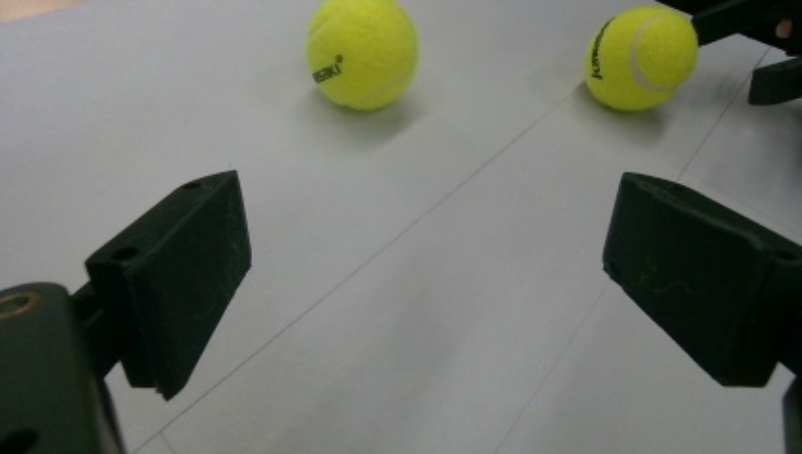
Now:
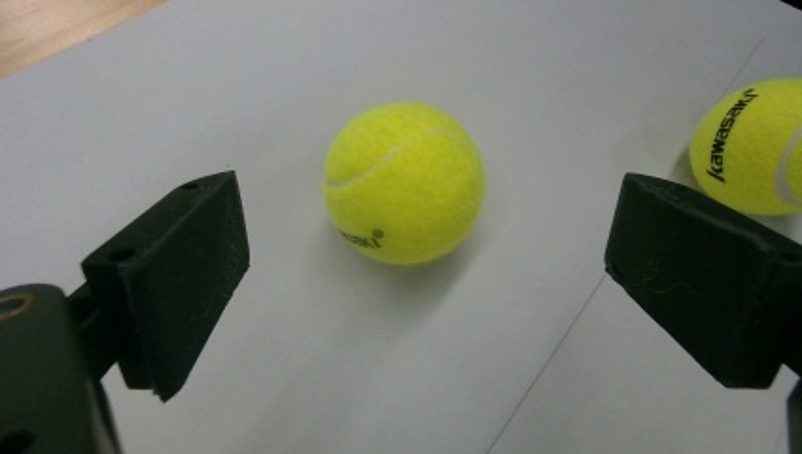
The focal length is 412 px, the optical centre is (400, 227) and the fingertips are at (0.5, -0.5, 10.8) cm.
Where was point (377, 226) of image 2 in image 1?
[338, 51]
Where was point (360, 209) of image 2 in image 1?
[327, 41]
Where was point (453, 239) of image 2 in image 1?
[392, 71]
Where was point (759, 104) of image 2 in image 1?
[616, 20]
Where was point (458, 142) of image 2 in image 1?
[396, 7]
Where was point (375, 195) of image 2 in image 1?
[338, 29]
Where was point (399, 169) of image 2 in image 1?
[353, 11]
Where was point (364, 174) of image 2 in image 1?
[331, 18]
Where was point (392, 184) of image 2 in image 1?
[348, 20]
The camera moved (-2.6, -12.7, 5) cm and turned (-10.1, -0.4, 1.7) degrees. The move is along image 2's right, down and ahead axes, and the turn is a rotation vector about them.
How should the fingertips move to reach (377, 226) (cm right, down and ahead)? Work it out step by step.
In image 1: (338, 51)
Lens distortion: small
Without the rotation = (338, 51) rotated by (10.1, 0.4, -1.7) degrees = (328, -40)
Shift in y = -40 - 226 = -266 px
Pixels from centre = -40 - 227 = -267 px
Depth = (focal length * move down - pixels from centre * move ahead) / shift = (412 * (-12.7) - (-267) * 5) / (-266) = (-5232.4 - (-1335)) / (-266) = -3897.4 / (-266) = 14.7 cm
Right of the camera = (x - centre x) * depth / focal length = (377 - 400) * 14.7 / 412 = -0.8 cm
Down from the camera = (y - centre y) * depth / focal length = (226 - 227) * 14.7 / 412 = 0.0 cm
From the fingertips = (right, down, depth) - fingertips = (-0.8, 0.0, 14.7) - (0.5, -0.5, 10.8) = (-1.3, 0.5, 3.9) cm
If I closed now, would that point be between the fingertips? no
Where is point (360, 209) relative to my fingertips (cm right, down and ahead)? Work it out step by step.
In image 1: (327, 41)
Lens distortion: small
Without the rotation = (327, 41) rotated by (10.1, 0.4, -1.7) degrees = (315, -52)
Shift in y = -52 - 209 = -261 px
Pixels from centre = -52 - 227 = -279 px
Depth = (focal length * move down - pixels from centre * move ahead) / shift = (412 * (-12.7) - (-279) * 5) / (-261) = (-5232.4 - (-1395)) / (-261) = -3837.4 / (-261) = 14.7 cm
Right of the camera = (x - centre x) * depth / focal length = (360 - 400) * 14.7 / 412 = -1.4 cm
Down from the camera = (y - centre y) * depth / focal length = (209 - 227) * 14.7 / 412 = -0.6 cm
From the fingertips = (right, down, depth) - fingertips = (-1.4, -0.6, 14.7) - (0.5, -0.5, 10.8) = (-1.9, -0.1, 3.9) cm
If I closed now, would that point be between the fingertips? no
